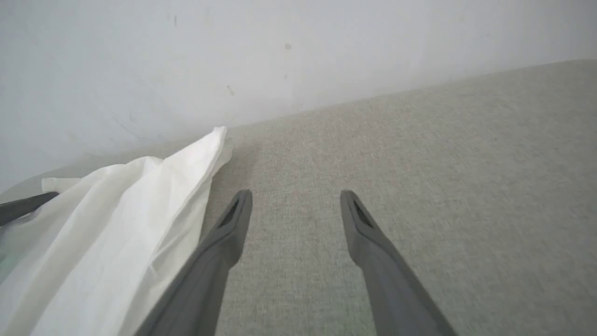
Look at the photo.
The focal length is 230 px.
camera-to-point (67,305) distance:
18 cm.
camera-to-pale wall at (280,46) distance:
37 cm.
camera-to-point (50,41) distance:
35 cm.
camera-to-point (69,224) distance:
23 cm.
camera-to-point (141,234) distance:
21 cm.
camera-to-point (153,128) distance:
50 cm.
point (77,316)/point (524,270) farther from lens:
Point (77,316).
